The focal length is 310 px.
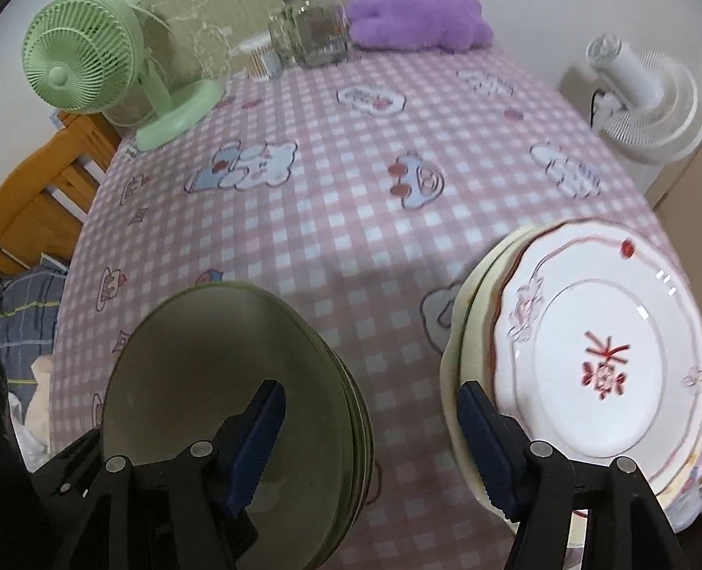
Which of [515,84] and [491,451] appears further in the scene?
[515,84]

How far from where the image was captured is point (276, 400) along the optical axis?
0.332 ft

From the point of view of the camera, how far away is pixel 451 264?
0.216 m

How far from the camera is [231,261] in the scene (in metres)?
0.250

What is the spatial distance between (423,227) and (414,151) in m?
0.092

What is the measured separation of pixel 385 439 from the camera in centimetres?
17.3

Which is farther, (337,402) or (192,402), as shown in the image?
(192,402)

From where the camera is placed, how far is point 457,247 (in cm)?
22.1

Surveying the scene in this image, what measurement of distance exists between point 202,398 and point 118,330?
0.648 ft

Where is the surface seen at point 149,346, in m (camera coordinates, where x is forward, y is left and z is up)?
(0.125, 0.096, -0.027)

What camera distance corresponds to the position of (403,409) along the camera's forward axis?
17.9cm

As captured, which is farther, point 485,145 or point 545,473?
point 485,145

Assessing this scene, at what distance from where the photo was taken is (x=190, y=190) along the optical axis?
306 mm

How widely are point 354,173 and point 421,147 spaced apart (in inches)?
2.78

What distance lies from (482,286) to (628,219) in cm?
20.5

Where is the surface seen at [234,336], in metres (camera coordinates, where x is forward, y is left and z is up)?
(0.122, 0.048, -0.020)

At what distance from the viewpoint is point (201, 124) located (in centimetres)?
37.5

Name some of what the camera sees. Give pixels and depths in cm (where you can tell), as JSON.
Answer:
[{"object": "green bowl", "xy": [209, 364], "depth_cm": 12.7}, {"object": "white fan", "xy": [643, 94]}, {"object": "purple plush", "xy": [414, 18]}, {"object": "pink checked tablecloth", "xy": [373, 171], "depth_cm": 26.8}, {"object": "green fan", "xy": [92, 58]}, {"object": "glass jar", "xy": [317, 23]}]
